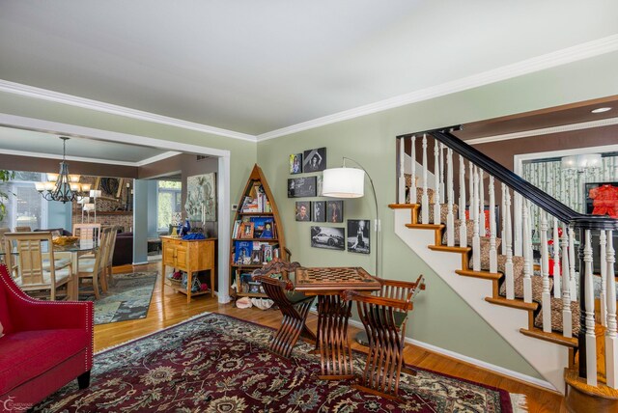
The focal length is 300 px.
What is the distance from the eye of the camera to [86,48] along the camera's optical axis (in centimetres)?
212

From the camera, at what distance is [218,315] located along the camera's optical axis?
3.70 metres

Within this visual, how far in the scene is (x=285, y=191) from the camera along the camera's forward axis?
13.8 ft

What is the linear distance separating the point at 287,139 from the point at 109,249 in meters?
3.55

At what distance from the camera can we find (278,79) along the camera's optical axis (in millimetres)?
2627

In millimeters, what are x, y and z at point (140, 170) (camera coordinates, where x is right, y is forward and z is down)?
(-4098, 7281, -881)

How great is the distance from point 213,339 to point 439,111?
10.2ft

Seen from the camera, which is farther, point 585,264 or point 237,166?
point 237,166

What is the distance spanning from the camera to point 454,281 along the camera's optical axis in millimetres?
2662

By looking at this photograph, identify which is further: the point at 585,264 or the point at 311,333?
the point at 311,333

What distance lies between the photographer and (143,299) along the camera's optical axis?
4.36 meters

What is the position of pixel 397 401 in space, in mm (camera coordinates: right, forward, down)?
(595, 2016, 1317)

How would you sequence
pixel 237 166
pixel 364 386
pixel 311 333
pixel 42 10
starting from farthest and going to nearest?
pixel 237 166
pixel 311 333
pixel 364 386
pixel 42 10

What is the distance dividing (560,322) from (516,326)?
0.95ft

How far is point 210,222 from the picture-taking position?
4797 mm

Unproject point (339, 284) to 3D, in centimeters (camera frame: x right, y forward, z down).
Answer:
(23, 224, 58)

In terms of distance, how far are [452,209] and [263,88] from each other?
208 cm

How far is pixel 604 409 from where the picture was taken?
176 centimetres

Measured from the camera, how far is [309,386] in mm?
2203

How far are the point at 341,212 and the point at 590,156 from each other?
119 inches

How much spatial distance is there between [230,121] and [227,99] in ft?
2.43

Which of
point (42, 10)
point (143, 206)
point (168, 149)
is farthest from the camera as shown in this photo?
point (143, 206)

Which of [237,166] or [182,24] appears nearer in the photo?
[182,24]
